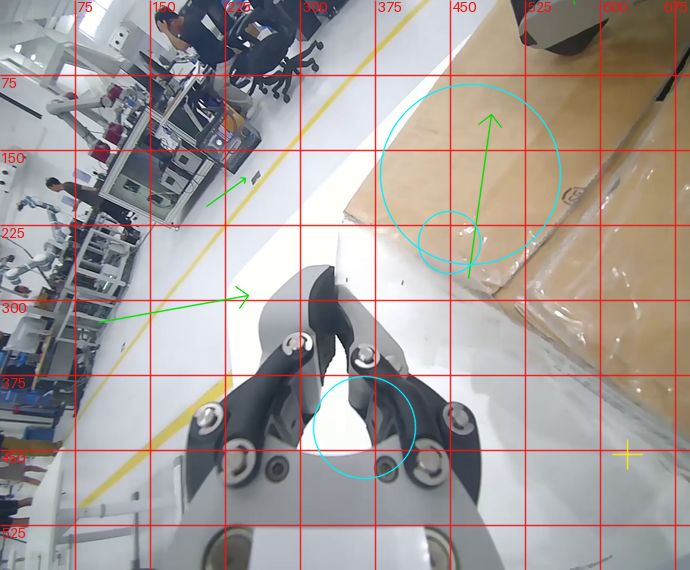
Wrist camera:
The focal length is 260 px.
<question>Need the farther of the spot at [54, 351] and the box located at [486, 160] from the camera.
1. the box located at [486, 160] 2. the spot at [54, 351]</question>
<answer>2</answer>
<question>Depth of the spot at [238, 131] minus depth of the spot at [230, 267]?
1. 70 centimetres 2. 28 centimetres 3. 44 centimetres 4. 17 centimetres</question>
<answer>3</answer>
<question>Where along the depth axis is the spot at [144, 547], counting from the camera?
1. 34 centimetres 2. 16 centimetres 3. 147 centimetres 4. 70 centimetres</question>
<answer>3</answer>
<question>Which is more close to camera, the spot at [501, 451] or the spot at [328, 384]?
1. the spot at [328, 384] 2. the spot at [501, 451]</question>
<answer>2</answer>
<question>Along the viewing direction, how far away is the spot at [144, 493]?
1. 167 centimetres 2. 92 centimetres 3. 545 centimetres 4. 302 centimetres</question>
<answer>1</answer>
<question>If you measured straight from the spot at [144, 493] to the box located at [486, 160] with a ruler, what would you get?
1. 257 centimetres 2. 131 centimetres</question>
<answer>1</answer>
